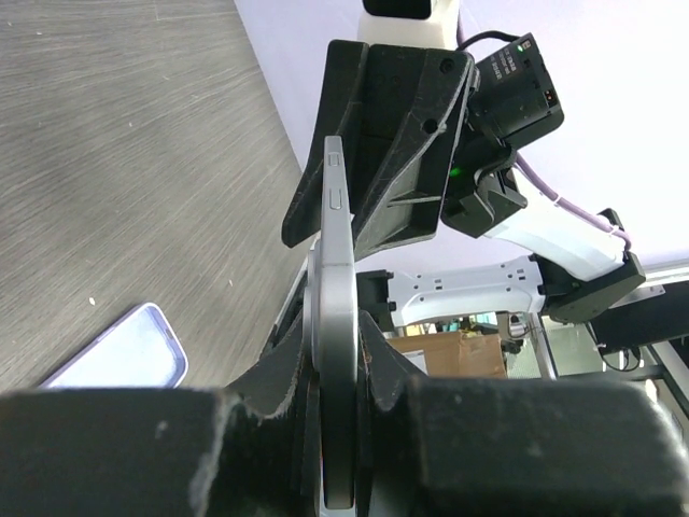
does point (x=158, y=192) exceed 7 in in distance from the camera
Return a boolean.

True

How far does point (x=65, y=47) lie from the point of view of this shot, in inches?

Approx. 13.2 in.

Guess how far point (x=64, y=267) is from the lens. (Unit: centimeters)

Approx. 29.5 cm.

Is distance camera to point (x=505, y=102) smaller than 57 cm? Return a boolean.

True

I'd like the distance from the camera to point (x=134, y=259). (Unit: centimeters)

Approx. 35.8 cm.

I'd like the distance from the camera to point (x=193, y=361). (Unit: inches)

Approx. 15.8 in.

